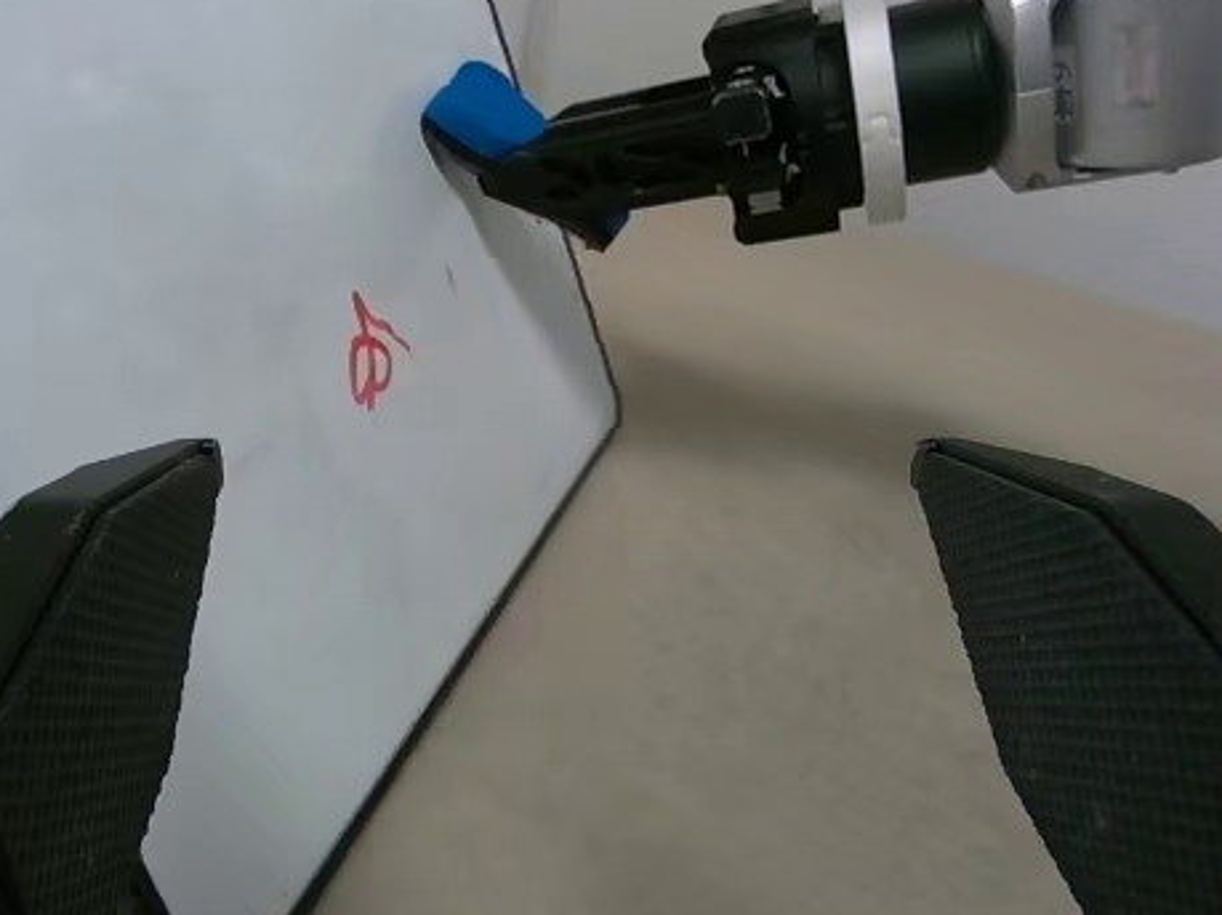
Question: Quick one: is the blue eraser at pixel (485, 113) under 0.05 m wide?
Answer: yes

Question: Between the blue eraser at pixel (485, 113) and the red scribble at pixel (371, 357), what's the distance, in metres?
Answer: 0.089 m

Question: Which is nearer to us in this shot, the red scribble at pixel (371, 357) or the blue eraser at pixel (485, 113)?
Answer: the red scribble

